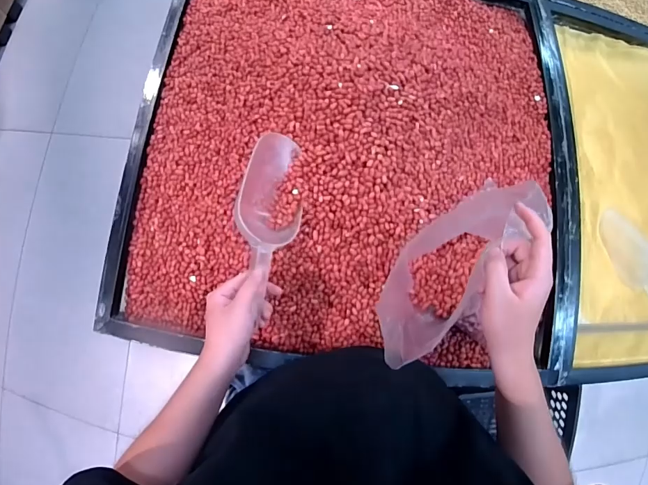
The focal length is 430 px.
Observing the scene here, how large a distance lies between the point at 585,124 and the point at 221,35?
748 mm

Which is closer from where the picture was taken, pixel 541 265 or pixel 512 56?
pixel 541 265

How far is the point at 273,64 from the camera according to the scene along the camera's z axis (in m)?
0.673

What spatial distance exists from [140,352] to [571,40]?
1623 mm

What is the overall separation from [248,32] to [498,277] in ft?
1.991

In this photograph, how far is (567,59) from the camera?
77.0 cm

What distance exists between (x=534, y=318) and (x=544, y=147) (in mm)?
434

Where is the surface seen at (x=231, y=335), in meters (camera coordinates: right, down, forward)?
(-0.108, 0.113, 0.502)

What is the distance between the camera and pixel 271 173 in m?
0.664

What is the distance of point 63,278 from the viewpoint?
4.724 feet

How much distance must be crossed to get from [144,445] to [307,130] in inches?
19.52

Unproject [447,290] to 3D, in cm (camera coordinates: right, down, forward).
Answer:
(18.3, 7.3, 61.5)

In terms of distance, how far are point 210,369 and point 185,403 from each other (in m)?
0.051

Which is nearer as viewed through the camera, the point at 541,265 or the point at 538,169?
the point at 541,265

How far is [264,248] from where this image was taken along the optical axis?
575 mm

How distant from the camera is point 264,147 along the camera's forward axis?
25.78 inches

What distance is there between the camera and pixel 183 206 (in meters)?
0.698

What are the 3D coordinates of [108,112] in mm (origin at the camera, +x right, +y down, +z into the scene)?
(-932, -557, 1631)

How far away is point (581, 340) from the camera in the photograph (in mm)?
733

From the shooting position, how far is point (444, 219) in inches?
18.98
